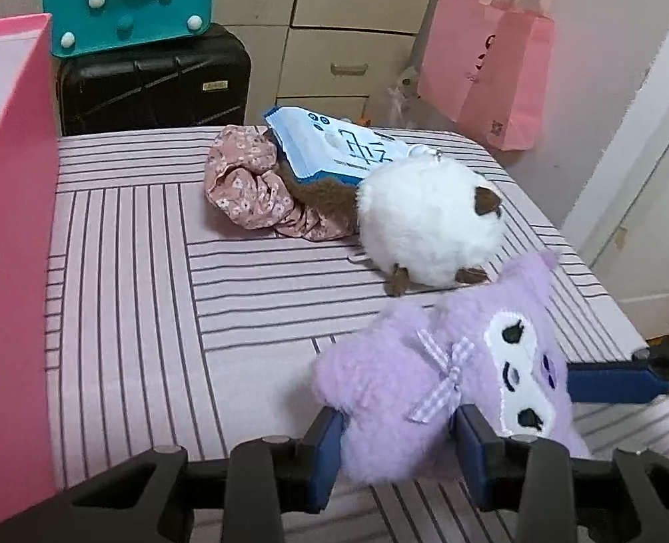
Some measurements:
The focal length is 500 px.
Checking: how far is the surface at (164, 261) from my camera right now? about 0.268 m
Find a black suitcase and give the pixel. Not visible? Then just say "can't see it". (153, 78)
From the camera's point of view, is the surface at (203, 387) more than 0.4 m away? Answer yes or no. no
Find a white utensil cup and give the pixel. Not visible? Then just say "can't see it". can't see it
